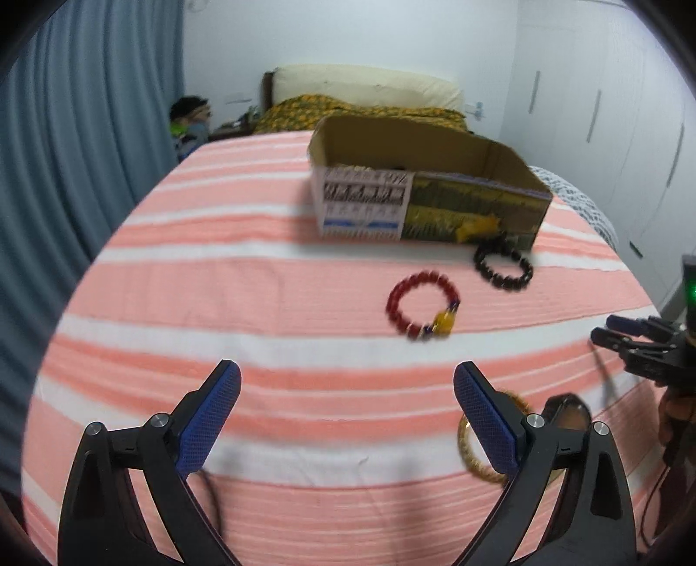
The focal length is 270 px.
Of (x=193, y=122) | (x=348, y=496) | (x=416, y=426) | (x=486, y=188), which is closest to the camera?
(x=348, y=496)

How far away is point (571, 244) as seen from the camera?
1.049 ft

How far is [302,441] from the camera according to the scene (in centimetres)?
14.1

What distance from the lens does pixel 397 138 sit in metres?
0.369

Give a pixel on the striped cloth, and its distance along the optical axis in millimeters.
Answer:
(261, 283), 229 millimeters

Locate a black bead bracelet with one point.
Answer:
(502, 265)

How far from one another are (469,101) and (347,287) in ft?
9.289

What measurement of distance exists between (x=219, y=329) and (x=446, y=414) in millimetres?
177

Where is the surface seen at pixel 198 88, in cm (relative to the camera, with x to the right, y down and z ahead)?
(-134.2, -181.8, 165.3)

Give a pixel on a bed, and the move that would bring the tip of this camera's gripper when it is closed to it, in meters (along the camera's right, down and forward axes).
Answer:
(361, 109), offset (0.124, -1.470, 1.677)

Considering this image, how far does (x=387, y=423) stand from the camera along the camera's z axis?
15.2cm

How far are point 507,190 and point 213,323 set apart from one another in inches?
12.00

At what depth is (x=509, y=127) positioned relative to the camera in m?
2.051

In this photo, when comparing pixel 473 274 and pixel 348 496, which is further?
pixel 473 274

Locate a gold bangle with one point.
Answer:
(476, 453)

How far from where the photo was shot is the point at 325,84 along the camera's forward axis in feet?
5.588

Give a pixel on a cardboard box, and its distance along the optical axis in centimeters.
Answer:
(430, 191), 23.7 centimeters

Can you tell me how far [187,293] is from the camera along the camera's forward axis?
0.705 feet

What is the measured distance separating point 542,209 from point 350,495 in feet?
1.096

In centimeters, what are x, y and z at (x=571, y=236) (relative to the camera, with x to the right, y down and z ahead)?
(39.3, -9.1, 33.9)

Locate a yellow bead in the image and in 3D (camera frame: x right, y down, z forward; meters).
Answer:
(443, 323), at (0.076, 0.027, 0.197)

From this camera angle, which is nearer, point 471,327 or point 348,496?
point 348,496

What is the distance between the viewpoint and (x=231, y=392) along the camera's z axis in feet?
0.331
